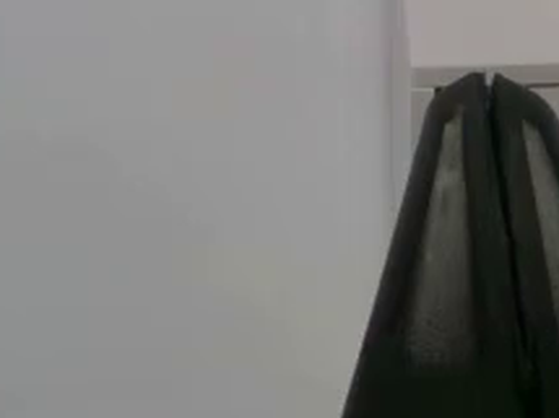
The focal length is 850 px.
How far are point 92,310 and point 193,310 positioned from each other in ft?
0.261

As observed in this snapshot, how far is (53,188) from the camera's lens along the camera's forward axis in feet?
2.087

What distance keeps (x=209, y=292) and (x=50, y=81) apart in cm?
21.3

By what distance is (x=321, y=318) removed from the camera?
0.712 meters

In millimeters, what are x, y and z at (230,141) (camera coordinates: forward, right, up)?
(597, -32, 47)

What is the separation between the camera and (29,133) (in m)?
0.604

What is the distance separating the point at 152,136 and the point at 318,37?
13.9 centimetres

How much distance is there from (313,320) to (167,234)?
0.144 m

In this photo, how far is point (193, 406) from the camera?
798mm

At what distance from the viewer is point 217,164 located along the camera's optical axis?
612mm

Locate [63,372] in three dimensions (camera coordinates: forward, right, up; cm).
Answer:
(77.2, -17.8, -13.7)

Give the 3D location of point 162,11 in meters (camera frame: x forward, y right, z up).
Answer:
(0.537, -0.071, 0.123)

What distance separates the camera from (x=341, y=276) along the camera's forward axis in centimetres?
67.7

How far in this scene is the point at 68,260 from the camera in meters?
0.683

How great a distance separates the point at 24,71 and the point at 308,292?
0.269m

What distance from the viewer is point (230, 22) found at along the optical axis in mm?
537

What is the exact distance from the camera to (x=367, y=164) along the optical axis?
1.973ft
